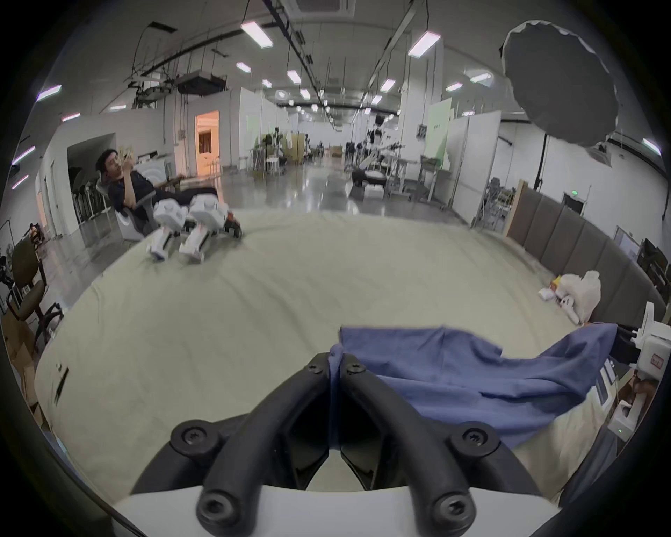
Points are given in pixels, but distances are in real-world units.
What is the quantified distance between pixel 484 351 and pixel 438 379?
133 millimetres

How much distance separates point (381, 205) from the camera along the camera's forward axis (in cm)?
295.1

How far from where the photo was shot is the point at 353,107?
5221 mm

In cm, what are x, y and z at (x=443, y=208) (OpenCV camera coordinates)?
(196.0, -110.5, 317.7)

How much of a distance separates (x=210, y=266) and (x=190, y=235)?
13.0cm

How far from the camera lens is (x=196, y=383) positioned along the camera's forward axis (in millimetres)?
232

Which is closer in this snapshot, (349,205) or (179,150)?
(349,205)

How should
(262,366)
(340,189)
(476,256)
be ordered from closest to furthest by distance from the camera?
(262,366) < (476,256) < (340,189)

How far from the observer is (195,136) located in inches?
179.67

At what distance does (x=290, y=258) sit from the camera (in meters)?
0.56

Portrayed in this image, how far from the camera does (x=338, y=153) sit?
5826 millimetres

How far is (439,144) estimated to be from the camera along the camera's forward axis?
2.90 meters

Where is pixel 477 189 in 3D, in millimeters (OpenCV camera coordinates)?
(2014, -1130, 2207)

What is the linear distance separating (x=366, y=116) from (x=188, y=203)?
668.9 centimetres

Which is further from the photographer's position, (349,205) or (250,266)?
(349,205)

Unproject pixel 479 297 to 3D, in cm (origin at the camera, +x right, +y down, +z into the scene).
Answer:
(40.9, 8.1, 46.6)

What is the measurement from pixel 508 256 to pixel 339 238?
0.80m

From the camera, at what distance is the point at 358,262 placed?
0.57 metres

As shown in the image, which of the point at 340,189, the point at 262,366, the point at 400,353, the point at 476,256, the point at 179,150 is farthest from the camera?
the point at 179,150

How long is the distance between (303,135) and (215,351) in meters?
7.04

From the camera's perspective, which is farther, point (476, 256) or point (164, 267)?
point (476, 256)

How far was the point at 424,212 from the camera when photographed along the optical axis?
9.556ft

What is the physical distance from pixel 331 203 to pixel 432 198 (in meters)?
2.24
